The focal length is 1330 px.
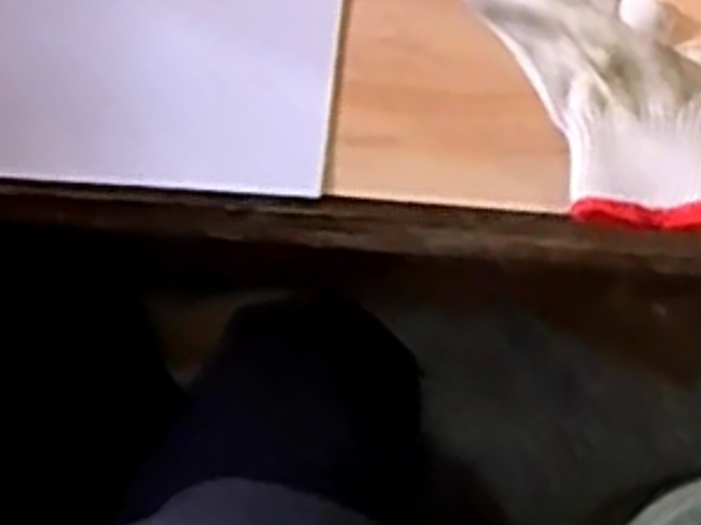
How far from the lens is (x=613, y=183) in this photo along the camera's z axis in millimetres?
563

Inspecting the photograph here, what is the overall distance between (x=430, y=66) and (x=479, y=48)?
2.5cm

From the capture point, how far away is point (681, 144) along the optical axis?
0.562 m

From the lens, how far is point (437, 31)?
0.612 meters

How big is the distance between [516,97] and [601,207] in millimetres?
69

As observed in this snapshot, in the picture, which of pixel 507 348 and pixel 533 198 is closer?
pixel 533 198

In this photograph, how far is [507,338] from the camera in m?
1.366

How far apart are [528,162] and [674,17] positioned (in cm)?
10.7

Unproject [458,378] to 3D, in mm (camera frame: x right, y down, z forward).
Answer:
(111, 117, 1369)

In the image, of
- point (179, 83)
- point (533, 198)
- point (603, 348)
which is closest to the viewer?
point (533, 198)

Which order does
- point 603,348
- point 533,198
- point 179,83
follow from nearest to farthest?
point 533,198, point 179,83, point 603,348

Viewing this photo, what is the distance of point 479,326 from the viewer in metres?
1.364

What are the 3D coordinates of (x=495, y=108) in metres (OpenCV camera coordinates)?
(0.065, -0.069, 0.591)

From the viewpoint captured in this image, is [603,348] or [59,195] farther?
[603,348]

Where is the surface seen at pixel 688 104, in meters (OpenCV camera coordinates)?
(0.146, -0.068, 0.562)

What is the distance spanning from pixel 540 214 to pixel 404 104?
0.081m

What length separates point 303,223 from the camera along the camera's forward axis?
1.934ft

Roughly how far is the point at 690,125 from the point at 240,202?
199mm

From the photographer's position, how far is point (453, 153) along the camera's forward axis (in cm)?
58.0

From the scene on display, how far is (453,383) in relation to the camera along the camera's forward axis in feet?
4.494

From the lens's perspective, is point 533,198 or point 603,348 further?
point 603,348

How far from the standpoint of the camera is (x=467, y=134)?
586 millimetres

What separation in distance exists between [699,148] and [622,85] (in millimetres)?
43
